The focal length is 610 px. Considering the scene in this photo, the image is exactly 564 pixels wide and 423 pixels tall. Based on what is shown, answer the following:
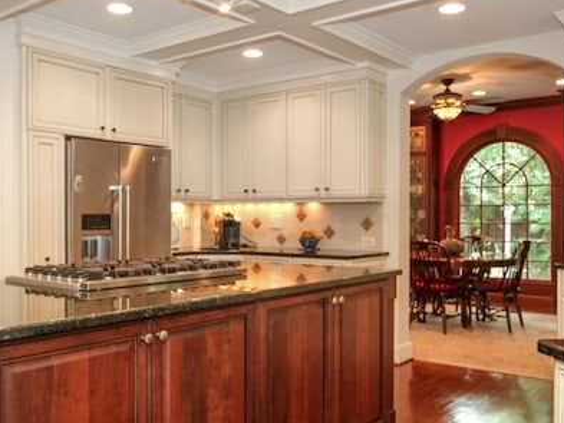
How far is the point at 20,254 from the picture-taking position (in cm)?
390

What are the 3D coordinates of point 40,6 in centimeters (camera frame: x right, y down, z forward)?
(-141, -120, 351)

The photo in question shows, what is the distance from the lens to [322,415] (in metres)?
2.70

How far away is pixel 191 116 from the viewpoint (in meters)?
5.71

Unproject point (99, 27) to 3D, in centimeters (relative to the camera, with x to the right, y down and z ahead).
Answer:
(-126, -127, 417)

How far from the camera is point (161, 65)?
4857 mm

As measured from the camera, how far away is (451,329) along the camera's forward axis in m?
6.55

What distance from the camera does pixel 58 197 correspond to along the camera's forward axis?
161 inches

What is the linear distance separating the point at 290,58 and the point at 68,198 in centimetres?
218

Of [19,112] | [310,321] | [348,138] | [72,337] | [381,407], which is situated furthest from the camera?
[348,138]

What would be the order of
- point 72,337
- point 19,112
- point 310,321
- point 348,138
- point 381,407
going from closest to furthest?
1. point 72,337
2. point 310,321
3. point 381,407
4. point 19,112
5. point 348,138

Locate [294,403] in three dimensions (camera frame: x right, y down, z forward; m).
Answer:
(0.05, 0.81, 2.55)

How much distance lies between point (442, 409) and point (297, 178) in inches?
93.3

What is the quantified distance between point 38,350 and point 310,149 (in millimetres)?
3916

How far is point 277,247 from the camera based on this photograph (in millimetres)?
5905

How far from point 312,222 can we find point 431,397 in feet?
7.06

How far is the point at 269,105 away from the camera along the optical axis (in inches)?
220

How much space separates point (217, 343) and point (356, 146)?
10.3ft

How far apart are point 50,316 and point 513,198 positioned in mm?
7407

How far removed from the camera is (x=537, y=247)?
26.1 feet

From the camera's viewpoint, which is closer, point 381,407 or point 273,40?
point 381,407

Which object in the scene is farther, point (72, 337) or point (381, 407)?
point (381, 407)

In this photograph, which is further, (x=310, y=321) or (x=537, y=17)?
(x=537, y=17)
